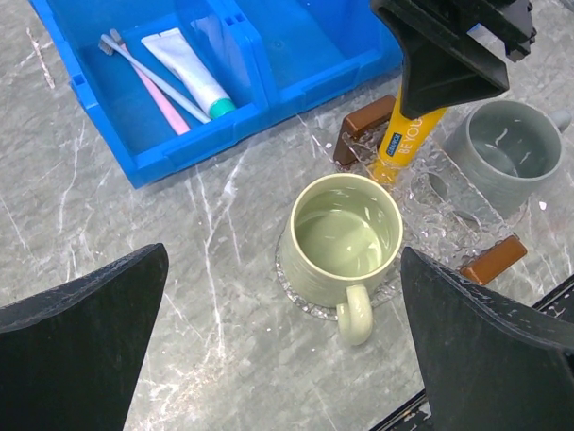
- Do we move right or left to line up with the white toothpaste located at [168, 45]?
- Left.
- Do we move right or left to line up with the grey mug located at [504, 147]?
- Right.
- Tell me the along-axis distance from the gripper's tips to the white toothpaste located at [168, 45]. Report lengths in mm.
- 365 mm.
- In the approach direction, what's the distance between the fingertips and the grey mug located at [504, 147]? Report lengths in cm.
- 25 cm.
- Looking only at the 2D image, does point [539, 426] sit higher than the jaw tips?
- No.
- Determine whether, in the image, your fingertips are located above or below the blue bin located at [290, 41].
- Below.
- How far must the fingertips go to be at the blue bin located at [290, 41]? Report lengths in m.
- 0.43 m.
